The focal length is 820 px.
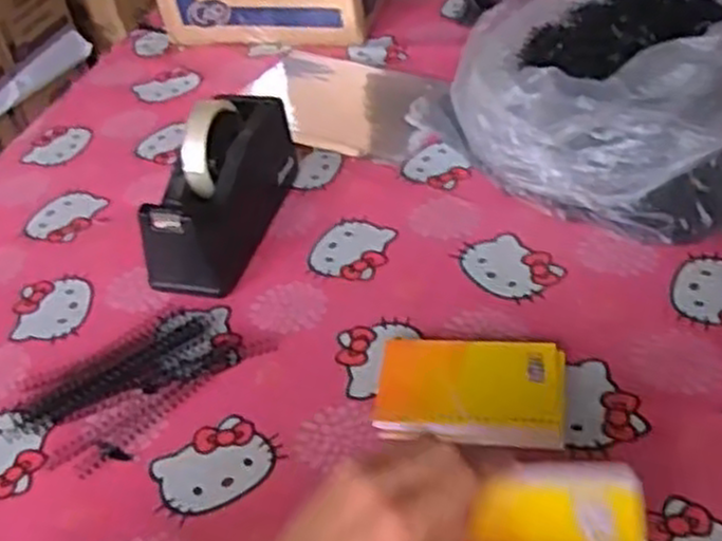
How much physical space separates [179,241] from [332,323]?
0.153m

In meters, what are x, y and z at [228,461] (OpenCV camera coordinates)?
(-0.097, 0.140, 0.603)

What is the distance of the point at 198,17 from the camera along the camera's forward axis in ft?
3.671

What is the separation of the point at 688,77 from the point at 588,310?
0.657 feet

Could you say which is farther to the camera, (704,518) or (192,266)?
(192,266)

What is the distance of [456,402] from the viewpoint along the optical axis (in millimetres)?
593

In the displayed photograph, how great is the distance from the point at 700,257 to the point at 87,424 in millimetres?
523

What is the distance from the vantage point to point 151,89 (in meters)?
1.070

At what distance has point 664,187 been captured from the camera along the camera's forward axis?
70.7 centimetres

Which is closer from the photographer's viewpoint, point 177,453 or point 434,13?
point 177,453

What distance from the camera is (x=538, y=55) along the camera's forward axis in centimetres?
78.8

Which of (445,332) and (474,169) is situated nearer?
(445,332)

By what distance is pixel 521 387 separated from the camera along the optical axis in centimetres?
59.6

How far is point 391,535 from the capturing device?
38.9 cm

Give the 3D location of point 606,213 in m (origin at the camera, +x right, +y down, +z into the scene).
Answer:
(0.219, -0.051, 0.722)

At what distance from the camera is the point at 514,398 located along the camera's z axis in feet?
1.934

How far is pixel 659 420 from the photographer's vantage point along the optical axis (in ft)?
1.906

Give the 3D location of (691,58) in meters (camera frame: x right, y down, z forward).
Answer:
(0.262, -0.168, 0.638)

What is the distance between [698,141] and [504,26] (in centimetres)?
25.6

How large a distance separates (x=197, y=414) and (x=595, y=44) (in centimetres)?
48.2

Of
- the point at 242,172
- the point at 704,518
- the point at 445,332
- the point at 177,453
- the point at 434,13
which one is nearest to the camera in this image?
the point at 704,518

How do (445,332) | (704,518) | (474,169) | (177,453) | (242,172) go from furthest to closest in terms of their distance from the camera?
1. (474,169)
2. (242,172)
3. (445,332)
4. (177,453)
5. (704,518)

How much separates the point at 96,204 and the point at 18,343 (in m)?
0.204
